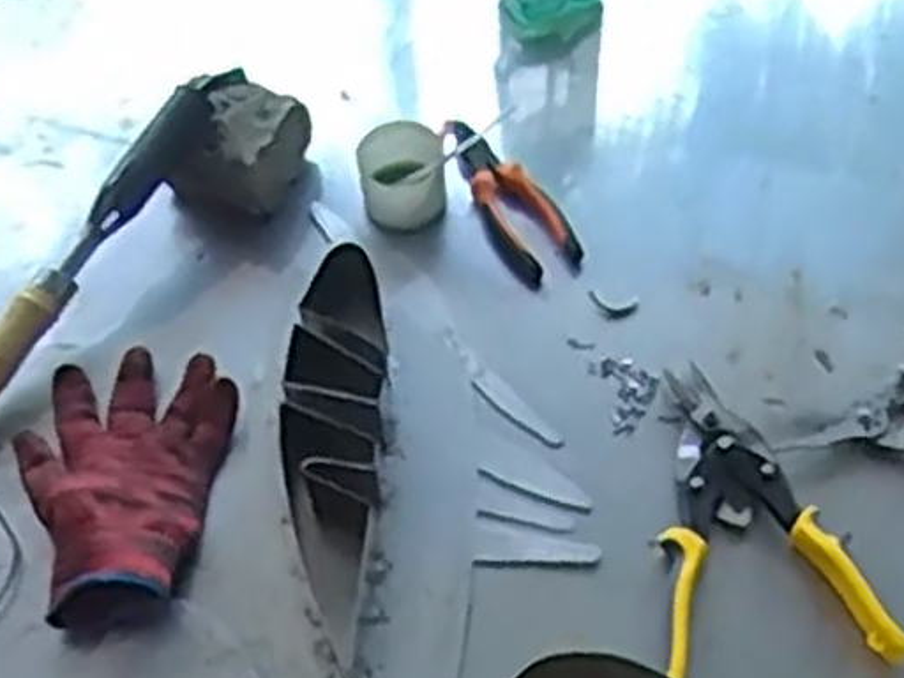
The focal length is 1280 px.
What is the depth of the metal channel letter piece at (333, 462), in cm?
81.4
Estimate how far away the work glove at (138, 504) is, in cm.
80.5
